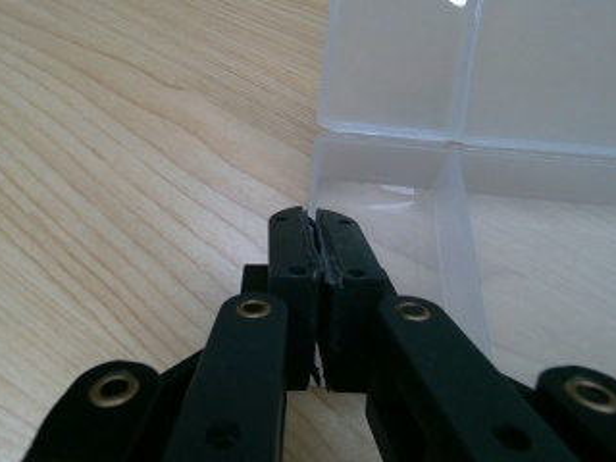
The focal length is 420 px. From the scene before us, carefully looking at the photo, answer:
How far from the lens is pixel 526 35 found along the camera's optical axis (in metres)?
0.12

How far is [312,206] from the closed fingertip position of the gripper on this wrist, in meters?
0.02

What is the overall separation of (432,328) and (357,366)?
1.8 cm

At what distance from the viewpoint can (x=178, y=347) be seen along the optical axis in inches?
4.40

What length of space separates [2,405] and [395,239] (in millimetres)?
112

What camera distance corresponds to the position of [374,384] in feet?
0.26

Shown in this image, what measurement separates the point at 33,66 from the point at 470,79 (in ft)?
0.55

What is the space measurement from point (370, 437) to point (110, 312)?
77mm

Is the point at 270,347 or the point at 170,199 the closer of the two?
the point at 270,347

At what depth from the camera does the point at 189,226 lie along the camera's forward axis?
0.13m

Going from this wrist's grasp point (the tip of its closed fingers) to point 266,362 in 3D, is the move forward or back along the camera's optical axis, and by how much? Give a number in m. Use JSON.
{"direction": "back", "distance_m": 0.053}

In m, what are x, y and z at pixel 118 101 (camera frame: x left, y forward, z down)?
(0.074, 0.157, -0.051)

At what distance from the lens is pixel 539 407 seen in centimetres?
6.1

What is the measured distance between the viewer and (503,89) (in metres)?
0.13

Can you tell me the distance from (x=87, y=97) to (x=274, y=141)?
0.08 meters

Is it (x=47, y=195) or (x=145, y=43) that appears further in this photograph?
(x=145, y=43)

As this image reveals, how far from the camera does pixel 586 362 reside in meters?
0.12

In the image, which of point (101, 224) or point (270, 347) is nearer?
point (270, 347)

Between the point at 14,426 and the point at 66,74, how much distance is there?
0.435 ft

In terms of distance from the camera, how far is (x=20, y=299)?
0.374 feet

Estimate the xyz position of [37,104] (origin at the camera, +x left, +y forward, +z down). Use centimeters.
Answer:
(10.5, 15.3, -4.9)

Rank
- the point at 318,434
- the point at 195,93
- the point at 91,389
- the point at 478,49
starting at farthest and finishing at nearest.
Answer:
1. the point at 195,93
2. the point at 478,49
3. the point at 318,434
4. the point at 91,389

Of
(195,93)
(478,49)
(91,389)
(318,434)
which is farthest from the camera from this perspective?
(195,93)

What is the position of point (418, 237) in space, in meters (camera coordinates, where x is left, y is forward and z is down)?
(-0.031, 0.122, 0.002)

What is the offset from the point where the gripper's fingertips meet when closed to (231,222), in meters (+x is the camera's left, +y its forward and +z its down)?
(0.024, 0.021, -0.009)

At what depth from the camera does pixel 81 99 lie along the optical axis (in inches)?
6.15

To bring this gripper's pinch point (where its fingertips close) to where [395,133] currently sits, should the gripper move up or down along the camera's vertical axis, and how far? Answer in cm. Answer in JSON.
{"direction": "up", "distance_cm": 3.4}
